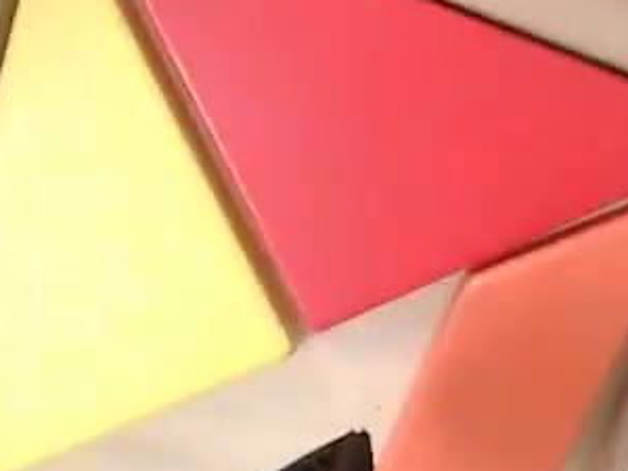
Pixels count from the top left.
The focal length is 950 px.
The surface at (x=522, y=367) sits 136 mm from the camera.
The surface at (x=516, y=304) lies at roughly 134 mm from the camera.
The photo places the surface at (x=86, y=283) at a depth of 141 mm.
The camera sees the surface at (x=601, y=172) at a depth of 128 mm.
